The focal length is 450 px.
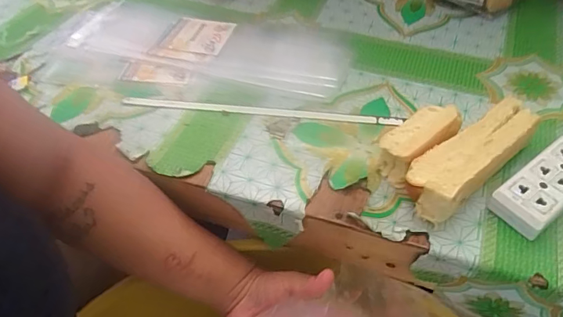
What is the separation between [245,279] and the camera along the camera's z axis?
414 millimetres

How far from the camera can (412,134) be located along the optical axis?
37.3 centimetres

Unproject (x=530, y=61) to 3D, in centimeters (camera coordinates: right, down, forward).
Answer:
(27.8, -10.8, 48.9)

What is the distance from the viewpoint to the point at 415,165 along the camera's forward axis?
351mm

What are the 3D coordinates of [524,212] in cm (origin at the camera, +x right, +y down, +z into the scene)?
(18.7, 4.1, 33.7)

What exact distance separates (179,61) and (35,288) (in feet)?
1.04

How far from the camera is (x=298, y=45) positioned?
528mm

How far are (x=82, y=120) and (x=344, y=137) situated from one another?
0.25 m

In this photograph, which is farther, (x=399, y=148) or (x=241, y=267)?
(x=241, y=267)

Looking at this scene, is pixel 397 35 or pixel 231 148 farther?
pixel 397 35

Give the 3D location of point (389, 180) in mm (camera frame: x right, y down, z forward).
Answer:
(92, 19, 382)

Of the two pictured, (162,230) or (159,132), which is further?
(159,132)

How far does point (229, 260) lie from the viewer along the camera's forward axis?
1.358 ft

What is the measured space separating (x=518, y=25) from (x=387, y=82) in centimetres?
20.4

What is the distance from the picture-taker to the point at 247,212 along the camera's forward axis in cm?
39.1

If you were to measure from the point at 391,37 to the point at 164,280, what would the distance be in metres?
0.37

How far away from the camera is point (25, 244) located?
25.1cm

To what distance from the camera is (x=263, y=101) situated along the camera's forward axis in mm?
461

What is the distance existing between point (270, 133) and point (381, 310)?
0.615ft

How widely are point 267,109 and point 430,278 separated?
0.22 metres

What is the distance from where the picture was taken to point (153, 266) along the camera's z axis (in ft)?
1.25

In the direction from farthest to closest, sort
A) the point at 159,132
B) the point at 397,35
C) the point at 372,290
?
the point at 397,35 → the point at 159,132 → the point at 372,290

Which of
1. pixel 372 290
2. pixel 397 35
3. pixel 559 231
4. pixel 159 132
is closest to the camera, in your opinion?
pixel 559 231
